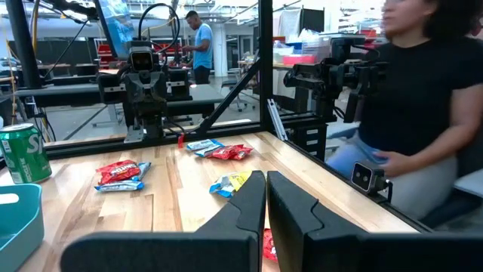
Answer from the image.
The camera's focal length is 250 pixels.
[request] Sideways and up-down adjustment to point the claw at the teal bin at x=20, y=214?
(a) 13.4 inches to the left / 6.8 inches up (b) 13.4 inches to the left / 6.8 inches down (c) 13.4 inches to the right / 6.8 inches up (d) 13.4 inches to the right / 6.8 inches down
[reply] b
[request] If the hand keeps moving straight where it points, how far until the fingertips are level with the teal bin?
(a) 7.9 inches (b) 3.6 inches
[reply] a
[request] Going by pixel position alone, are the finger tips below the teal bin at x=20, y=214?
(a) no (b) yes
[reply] a
